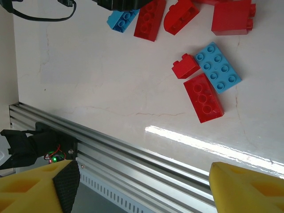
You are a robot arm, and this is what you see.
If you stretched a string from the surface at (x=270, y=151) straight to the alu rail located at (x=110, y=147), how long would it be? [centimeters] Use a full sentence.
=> The alu rail located at (x=110, y=147) lies at a distance from the surface at (x=270, y=151) of about 29.3 cm.
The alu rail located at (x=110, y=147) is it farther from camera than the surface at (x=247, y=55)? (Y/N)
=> Y
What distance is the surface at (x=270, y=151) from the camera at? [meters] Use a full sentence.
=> The camera is separated from the surface at (x=270, y=151) by 0.225 m.
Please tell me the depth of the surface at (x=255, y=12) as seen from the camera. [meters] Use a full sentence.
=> The range from the camera to the surface at (x=255, y=12) is 0.214 m.
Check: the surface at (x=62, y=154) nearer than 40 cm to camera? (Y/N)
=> N
